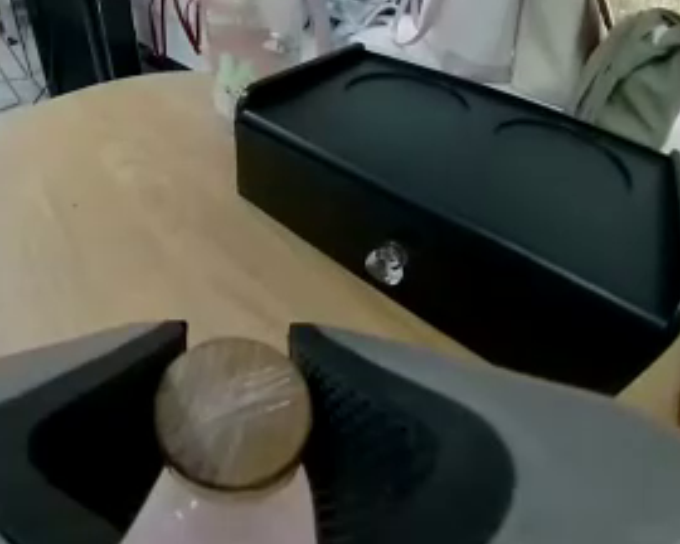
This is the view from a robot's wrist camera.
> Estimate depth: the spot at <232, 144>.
0.293 m
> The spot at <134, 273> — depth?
0.204 m
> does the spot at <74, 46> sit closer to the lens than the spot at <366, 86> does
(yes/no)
no
